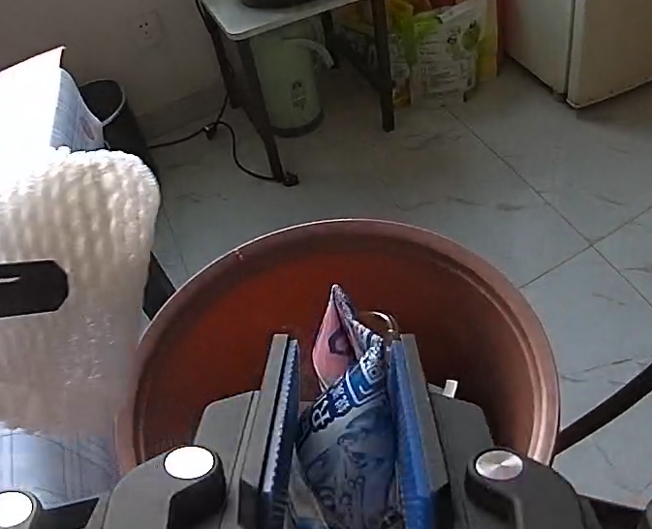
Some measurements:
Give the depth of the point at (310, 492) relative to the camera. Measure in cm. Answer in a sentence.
The depth of the point at (310, 492) is 10.6 centimetres.
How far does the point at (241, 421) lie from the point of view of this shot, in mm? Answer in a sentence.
The point at (241, 421) has a depth from the camera of 96 millimetres.
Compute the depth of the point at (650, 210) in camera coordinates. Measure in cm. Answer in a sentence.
The camera sees the point at (650, 210) at a depth of 121.8 centimetres.
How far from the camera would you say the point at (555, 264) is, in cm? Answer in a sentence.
From the lens, the point at (555, 264) is about 118.3 centimetres away.
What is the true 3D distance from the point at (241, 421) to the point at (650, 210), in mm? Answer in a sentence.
The actual distance between the point at (241, 421) and the point at (650, 210) is close to 1359 millimetres.
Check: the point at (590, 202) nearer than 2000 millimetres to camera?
Yes.
